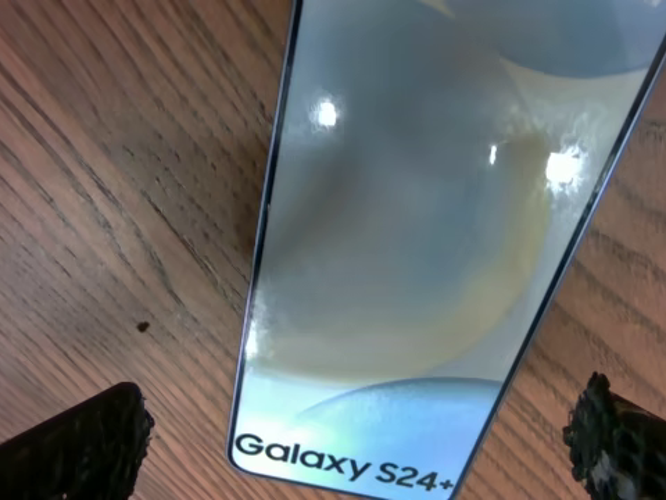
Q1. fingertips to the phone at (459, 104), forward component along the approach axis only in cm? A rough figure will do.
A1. 3

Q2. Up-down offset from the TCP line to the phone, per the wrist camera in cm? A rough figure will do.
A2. up by 6

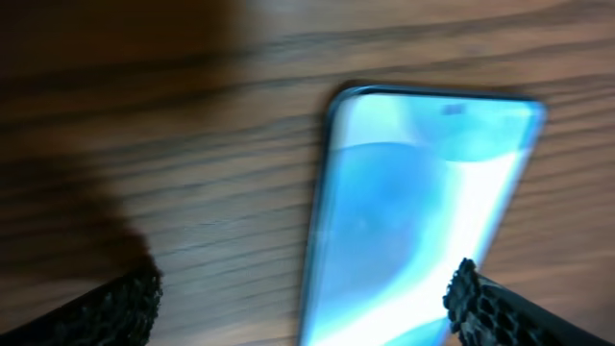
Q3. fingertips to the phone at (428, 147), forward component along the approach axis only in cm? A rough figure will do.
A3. 2

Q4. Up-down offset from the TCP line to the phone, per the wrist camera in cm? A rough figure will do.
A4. up by 4

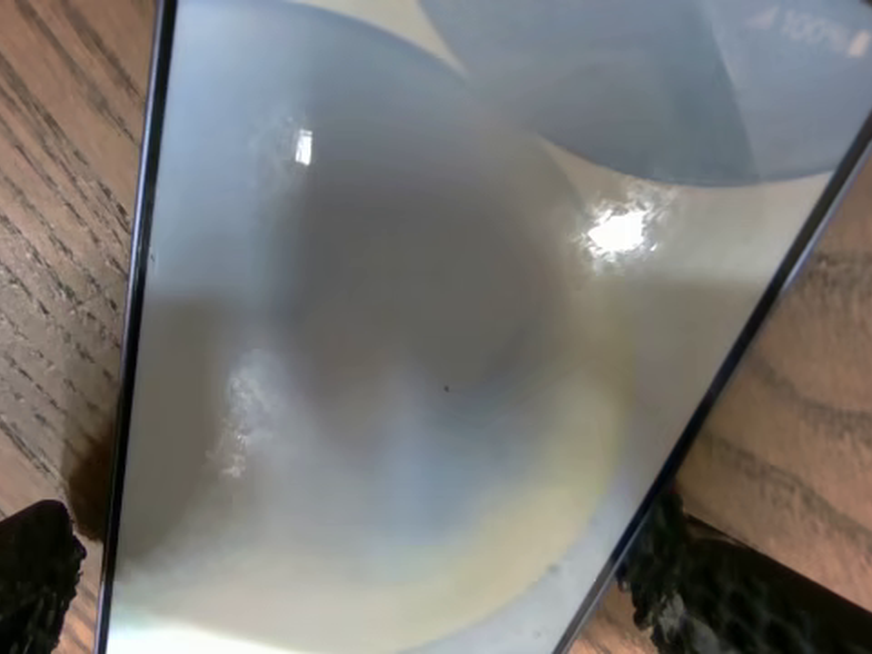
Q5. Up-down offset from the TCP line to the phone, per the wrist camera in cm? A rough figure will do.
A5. up by 5

